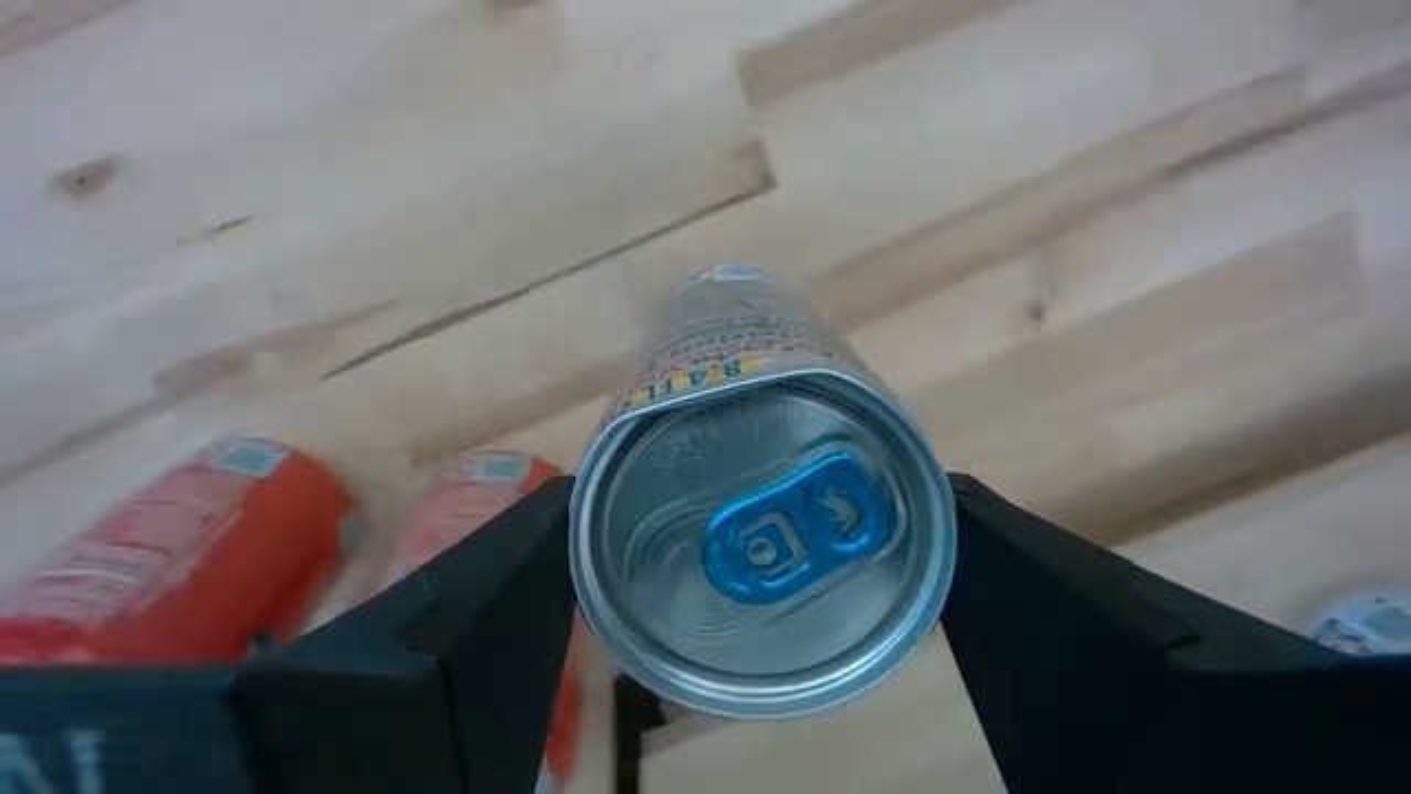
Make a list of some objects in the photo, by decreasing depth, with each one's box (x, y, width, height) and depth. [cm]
- red can: [377, 452, 205, 338], 23.4 cm
- red can: [0, 439, 353, 225], 20.2 cm

